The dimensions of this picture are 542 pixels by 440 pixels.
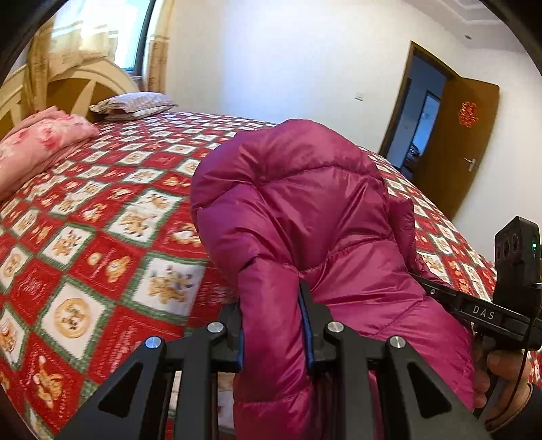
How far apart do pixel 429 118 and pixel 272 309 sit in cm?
486.0

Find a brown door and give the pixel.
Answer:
[457, 146]

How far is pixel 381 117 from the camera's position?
1.88 m

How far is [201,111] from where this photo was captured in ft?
6.26

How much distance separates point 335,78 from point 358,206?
7.447 feet

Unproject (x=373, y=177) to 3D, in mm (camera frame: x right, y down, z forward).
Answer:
(89, -49, 165)

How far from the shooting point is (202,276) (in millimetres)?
236

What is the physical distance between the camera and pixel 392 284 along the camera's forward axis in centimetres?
12.6

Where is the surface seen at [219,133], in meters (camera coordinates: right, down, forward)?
(-0.223, -0.409, 0.768)

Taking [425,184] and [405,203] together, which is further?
[425,184]

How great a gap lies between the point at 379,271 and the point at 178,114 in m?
1.45

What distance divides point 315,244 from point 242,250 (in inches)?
1.91

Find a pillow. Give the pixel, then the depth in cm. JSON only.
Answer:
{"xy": [131, 105], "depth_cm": 83.3}

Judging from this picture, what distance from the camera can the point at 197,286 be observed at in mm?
223

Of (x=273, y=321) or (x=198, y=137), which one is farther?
(x=198, y=137)

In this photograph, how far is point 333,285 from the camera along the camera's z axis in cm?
12.6

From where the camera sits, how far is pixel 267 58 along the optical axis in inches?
60.97

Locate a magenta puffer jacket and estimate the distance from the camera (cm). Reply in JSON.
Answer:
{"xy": [298, 210], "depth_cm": 13.8}

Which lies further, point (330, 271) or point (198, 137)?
point (198, 137)

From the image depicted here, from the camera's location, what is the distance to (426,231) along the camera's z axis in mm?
464

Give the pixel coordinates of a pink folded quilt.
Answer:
(37, 142)
